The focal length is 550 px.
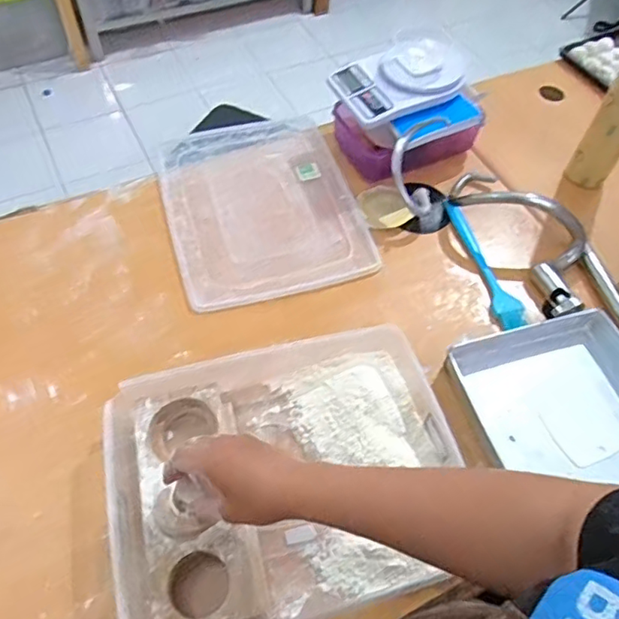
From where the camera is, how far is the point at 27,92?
6.437 feet

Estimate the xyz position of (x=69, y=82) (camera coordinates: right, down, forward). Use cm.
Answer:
(-86.0, -81.5, 198.5)

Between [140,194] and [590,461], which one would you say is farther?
[140,194]

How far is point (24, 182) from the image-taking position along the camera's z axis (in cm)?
174.0

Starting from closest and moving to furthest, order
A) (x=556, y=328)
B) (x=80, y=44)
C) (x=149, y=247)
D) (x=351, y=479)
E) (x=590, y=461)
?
(x=351, y=479)
(x=590, y=461)
(x=556, y=328)
(x=149, y=247)
(x=80, y=44)

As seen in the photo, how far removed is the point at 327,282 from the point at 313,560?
351mm

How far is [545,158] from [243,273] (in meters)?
0.65

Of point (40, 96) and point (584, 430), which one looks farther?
point (40, 96)

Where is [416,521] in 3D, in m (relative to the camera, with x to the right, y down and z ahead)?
(0.077, 0.153, 0.400)

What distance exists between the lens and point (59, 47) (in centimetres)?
199.7

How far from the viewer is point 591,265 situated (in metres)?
0.78

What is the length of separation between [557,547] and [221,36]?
2251 mm

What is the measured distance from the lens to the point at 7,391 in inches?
25.97

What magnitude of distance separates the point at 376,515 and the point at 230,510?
0.13 metres

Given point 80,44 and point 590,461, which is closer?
point 590,461

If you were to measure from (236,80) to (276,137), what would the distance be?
54.20 inches

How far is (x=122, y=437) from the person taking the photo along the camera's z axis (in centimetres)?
60.4

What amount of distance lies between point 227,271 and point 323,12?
1.88m

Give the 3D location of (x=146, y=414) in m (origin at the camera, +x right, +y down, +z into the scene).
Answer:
(-0.182, 0.116, 0.615)

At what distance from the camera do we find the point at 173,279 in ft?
2.50

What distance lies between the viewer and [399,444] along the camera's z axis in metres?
0.61

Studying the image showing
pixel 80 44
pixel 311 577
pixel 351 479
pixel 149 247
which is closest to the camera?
pixel 351 479

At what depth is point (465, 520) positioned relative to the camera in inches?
15.04
